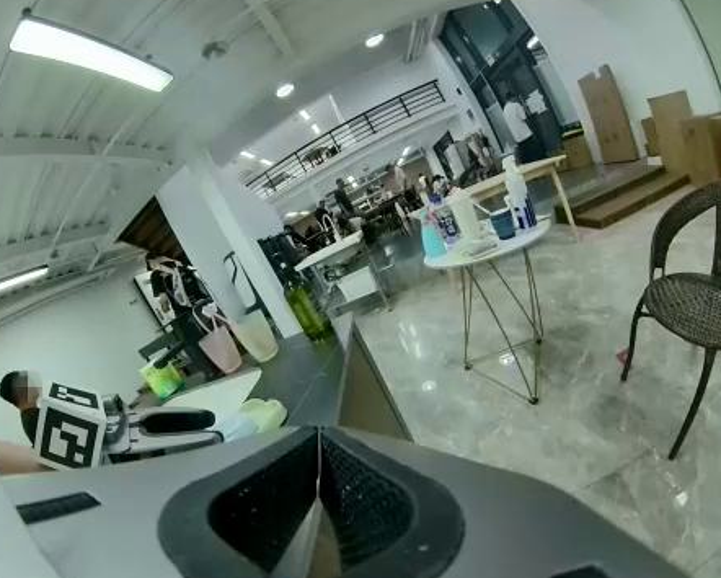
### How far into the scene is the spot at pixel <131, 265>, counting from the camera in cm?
414

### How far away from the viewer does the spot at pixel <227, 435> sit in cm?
25

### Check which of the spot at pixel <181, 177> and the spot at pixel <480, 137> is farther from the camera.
spot at pixel <480, 137>

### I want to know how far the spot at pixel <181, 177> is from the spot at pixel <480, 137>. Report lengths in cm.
712

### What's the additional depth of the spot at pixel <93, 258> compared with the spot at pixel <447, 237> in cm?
166

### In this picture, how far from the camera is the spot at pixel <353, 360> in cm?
40

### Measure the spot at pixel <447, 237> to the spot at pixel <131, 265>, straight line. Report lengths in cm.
633

